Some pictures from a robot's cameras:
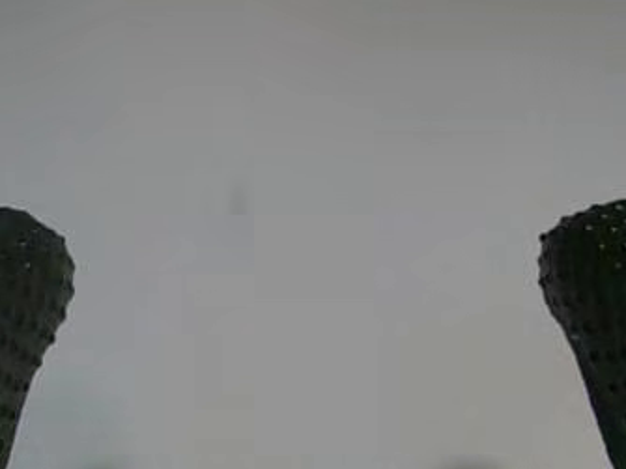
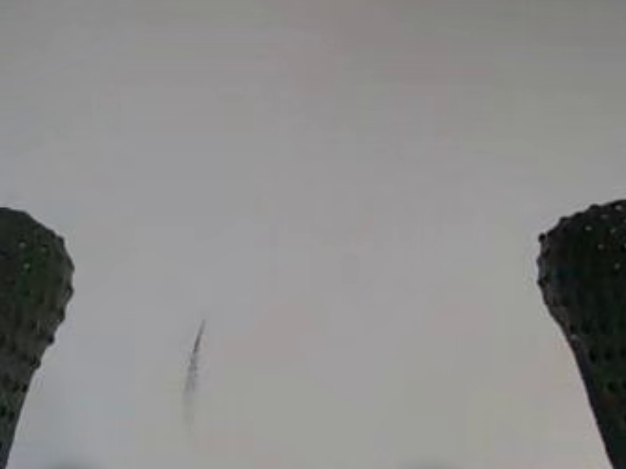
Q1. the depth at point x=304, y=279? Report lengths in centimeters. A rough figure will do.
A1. That's 22 cm.

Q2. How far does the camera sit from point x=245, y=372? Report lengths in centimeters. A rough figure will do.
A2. I'd estimate 19 cm.

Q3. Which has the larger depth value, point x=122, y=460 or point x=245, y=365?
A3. Point x=245, y=365 is deeper.

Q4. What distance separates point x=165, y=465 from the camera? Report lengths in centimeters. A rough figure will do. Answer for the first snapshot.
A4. Estimated at 16 cm.

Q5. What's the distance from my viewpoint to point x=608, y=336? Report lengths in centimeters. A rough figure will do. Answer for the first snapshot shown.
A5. About 9 cm.

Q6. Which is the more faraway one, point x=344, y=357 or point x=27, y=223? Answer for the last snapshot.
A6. Point x=344, y=357 sits farther back.

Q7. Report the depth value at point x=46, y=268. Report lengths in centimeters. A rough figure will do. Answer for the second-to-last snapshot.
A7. Close to 10 cm.

